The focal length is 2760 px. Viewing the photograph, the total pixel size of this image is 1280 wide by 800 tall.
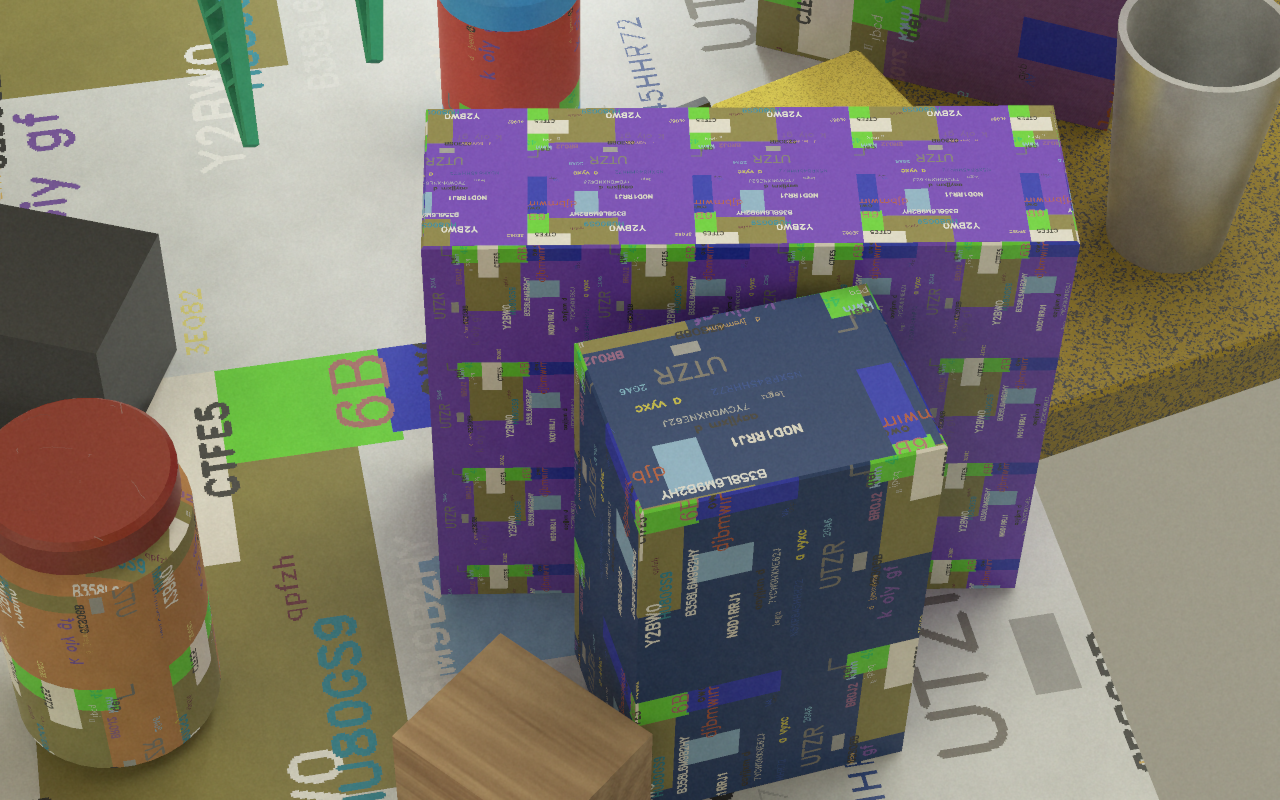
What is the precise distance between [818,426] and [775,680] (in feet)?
0.324

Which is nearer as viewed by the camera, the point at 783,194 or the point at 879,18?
the point at 783,194

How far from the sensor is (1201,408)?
7.494ft

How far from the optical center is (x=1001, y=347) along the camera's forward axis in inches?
34.03

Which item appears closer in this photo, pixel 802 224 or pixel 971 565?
pixel 802 224

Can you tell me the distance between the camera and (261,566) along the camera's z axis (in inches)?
37.69

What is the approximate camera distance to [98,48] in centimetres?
113.9

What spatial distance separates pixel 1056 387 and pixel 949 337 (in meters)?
0.171

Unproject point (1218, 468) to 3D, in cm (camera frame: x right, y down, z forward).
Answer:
(47.0, 5.6, 224.0)

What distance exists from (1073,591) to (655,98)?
0.956 ft

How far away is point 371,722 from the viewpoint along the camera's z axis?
35.97 inches

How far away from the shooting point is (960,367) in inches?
34.28

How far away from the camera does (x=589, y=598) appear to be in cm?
88.4

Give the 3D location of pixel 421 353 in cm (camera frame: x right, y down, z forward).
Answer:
(-8.1, -1.7, 102.6)

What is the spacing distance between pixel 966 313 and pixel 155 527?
10.09 inches

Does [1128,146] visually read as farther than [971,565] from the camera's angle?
Yes

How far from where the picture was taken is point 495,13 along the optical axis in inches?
40.72
